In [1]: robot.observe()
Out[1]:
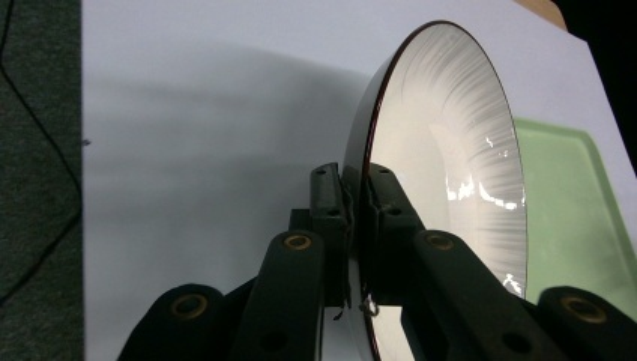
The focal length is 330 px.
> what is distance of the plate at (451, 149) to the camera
7.9 in
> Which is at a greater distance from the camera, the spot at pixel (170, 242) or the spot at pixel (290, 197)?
the spot at pixel (290, 197)
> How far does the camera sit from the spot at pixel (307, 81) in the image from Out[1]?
8.7 in
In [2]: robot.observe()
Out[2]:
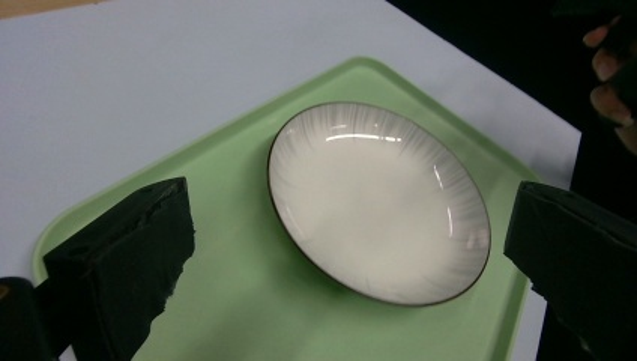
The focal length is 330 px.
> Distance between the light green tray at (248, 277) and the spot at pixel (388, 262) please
4.0 in
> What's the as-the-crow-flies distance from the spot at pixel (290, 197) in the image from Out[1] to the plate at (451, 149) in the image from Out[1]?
4.0 in
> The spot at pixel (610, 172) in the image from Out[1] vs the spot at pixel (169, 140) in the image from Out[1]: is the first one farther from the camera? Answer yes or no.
yes
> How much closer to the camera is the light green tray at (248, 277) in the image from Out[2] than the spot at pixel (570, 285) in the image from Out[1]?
5.3 in
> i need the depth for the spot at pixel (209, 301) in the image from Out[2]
7.7 in
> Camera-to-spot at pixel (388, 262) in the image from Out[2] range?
9.6 in
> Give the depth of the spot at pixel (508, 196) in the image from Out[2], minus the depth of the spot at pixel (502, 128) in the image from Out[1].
5.3 in
